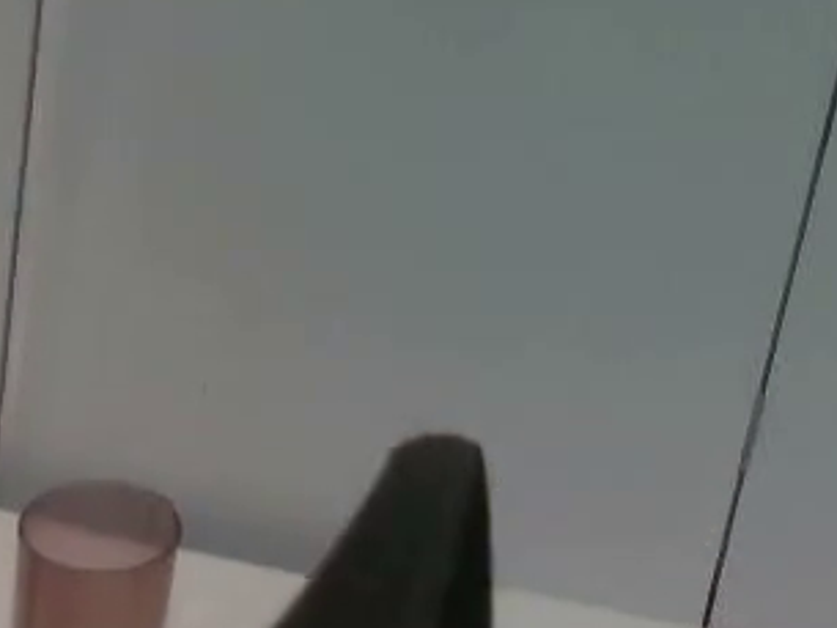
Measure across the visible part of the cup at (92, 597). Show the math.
True size ≈ 6.5 cm
Edges: (16, 592), (169, 602)
Size in the image = sqrt((169 - 16)^2 + (602 - 592)^2) = 153 px
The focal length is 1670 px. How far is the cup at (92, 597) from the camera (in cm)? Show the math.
Distance from the camera = focal length * true size / size in the image = 1670 * 6.5 / 153 = 70.9 cm
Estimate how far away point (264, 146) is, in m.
0.86
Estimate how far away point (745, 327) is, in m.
0.87
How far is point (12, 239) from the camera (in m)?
0.90
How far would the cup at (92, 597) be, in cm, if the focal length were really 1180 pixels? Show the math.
Distance from the camera = focal length * true size / size in the image = 1180 * 6.5 / 153 = 50.1 cm
